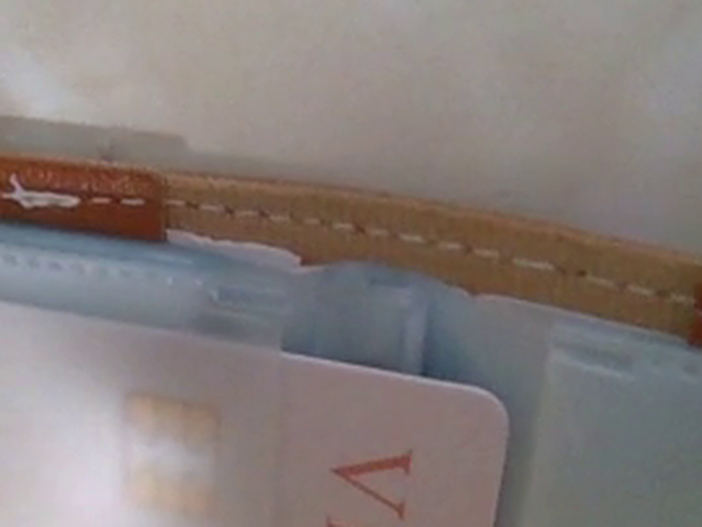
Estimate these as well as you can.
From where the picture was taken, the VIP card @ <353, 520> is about 0.084 m away.
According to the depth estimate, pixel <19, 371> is 0.090 m from the camera.
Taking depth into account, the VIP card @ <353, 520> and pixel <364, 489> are 0.003 m apart.
